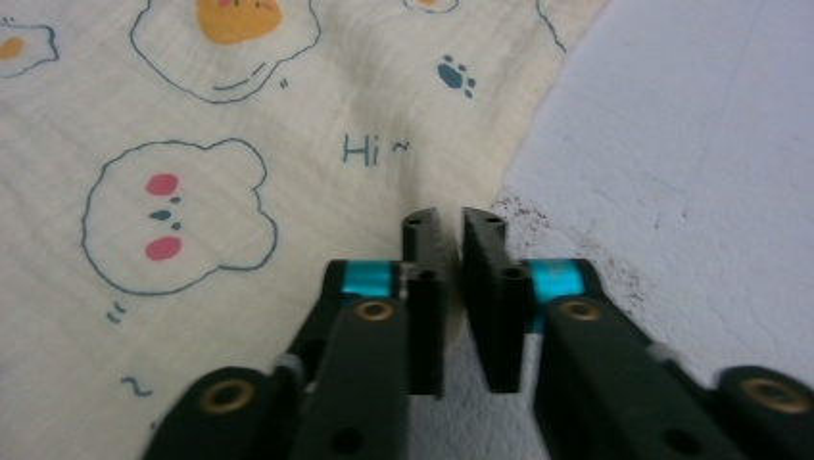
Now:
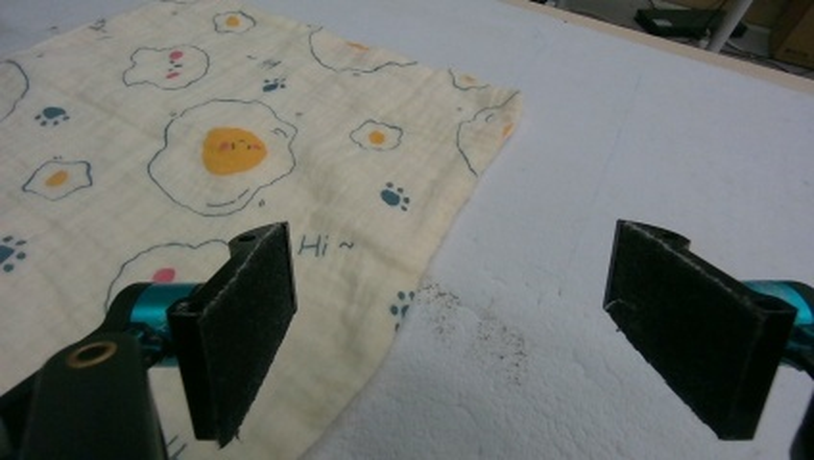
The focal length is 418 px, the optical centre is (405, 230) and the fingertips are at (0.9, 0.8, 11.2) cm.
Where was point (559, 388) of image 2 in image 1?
[689, 345]
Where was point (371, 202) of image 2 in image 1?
[425, 81]
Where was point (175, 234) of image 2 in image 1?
[175, 128]
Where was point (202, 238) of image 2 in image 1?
[214, 135]
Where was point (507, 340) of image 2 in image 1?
[615, 277]
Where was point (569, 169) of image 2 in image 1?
[693, 44]
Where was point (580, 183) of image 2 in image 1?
[710, 63]
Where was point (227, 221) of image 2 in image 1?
[242, 110]
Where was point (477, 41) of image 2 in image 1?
out of view
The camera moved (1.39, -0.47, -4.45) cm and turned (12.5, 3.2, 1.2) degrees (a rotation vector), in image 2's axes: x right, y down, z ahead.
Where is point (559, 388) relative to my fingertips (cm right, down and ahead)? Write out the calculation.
In image 1: (689, 345)
Lens distortion: small
Without the rotation = (689, 345) rotated by (-12.5, -3.2, -1.2) degrees = (682, 438)
Disparity in x = 682 - 559 = 123 px
Pixels from centre = 682 - 405 = 277 px
Depth = (focal length × move right - pixels from centre × move ahead) / disparity = (418 × 1.39 - 277 × (-4.45)) / 123 = (581.02 - (-1232.65)) / 123 = 1813.67 / 123 = 14.7 cm
Right of the camera = (x - centre x) × depth / focal length = (559 - 405) × 14.7 / 418 = 5.4 cm
Down from the camera = (y - centre y) × depth / focal length = (388 - 230) × 14.7 / 418 = 5.6 cm
From the fingertips = (right, down, depth) - fingertips = (5.4, 5.6, 14.7) - (0.9, 0.8, 11.2) = (4.5, 4.8, 3.5) cm
Between the fingers? no
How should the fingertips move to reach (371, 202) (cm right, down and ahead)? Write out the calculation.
In image 1: (425, 81)
Lens distortion: small
Without the rotation = (425, 81) rotated by (-12.5, -3.2, -1.2) degrees = (399, 178)
Disparity in x = 399 - 371 = 28 px
Pixels from centre = 399 - 405 = -6 px
Depth = (focal length × move right - pixels from centre × move ahead) / disparity = (418 × 1.39 - (-6) × (-4.45)) / 28 = (581.02 - 26.7) / 28 = 554.32 / 28 = 19.8 cm
Right of the camera = (x - centre x) × depth / focal length = (371 - 405) × 19.8 / 418 = -1.6 cm
Down from the camera = (y - centre y) × depth / focal length = (202 - 230) × 19.8 / 418 = -1.3 cm
From the fingertips = (right, down, depth) - fingertips = (-1.6, -1.3, 19.8) - (0.9, 0.8, 11.2) = (-2.5, -2.1, 8.6) cm
Between the fingers? no
